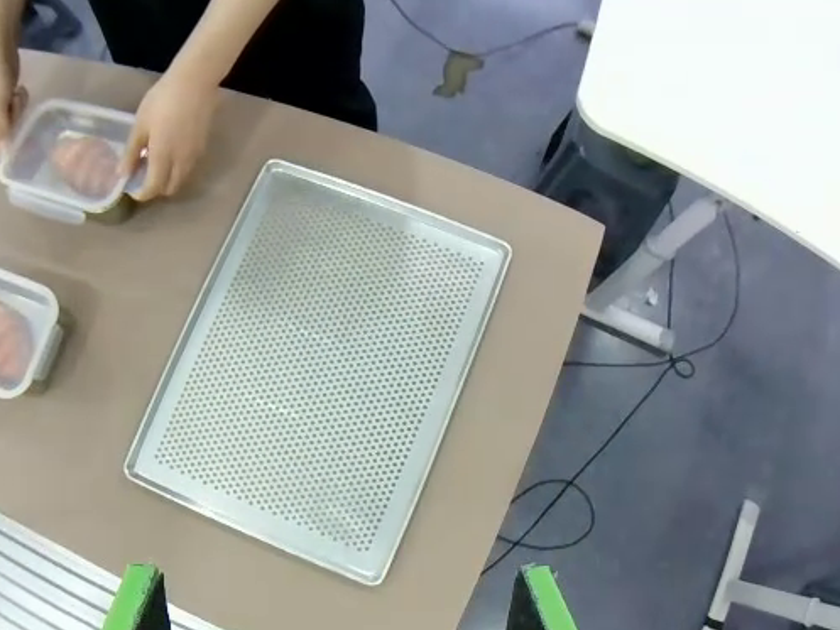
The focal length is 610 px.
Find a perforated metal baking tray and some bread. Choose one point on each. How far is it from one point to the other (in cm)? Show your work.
Perforated metal baking tray: pixel (296, 419), depth ~ 65.6 cm
Bread: pixel (0, 336), depth ~ 65.6 cm
Difference across the image ~ 37.3 cm
Depth difference = 65.6 - 65.6 = 0.0 cm
Straight-line distance = sqrt(difference across the image**2 + depth difference**2) = sqrt(37.3**2 + 0.0**2) = 37.3 cm
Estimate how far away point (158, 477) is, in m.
0.655
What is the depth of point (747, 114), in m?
0.687
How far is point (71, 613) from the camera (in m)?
0.775
